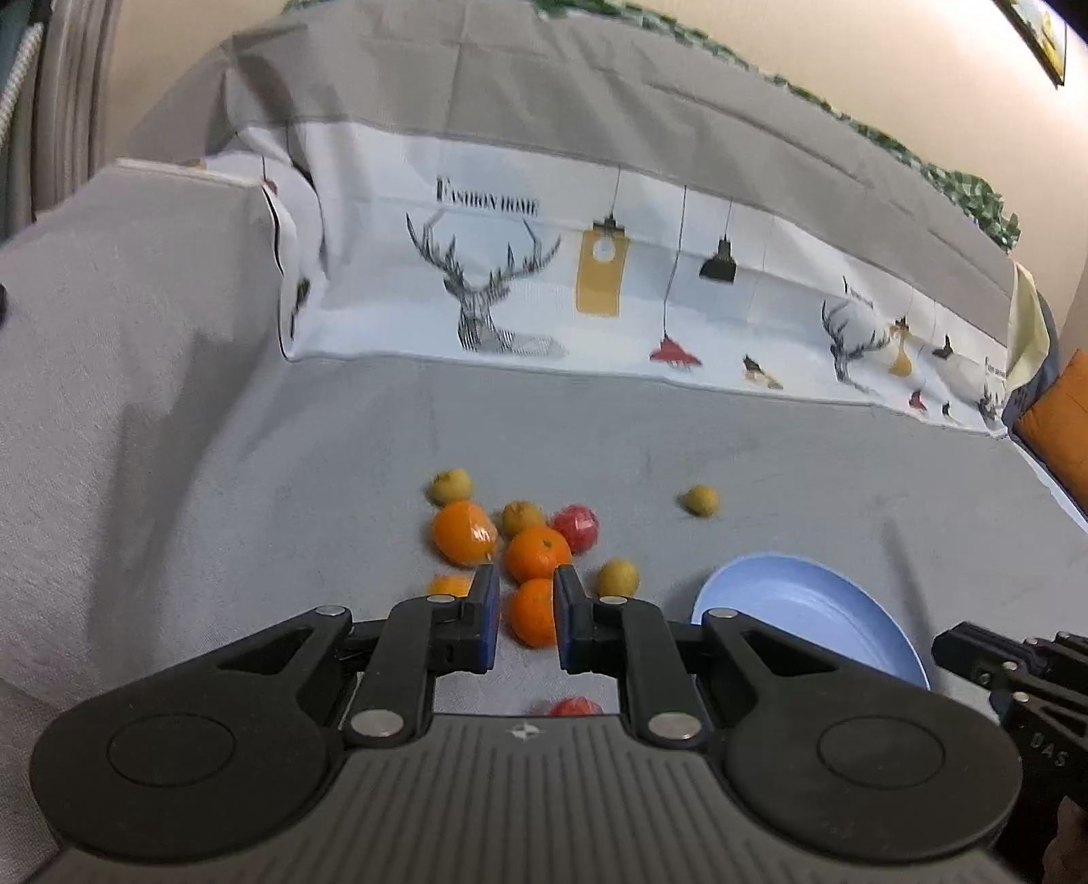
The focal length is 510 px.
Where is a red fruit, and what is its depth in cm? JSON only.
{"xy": [576, 523], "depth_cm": 32.2}
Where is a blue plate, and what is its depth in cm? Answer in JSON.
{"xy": [799, 596], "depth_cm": 32.4}
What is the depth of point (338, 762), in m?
0.051
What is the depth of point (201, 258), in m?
0.239
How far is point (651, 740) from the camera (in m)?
0.058
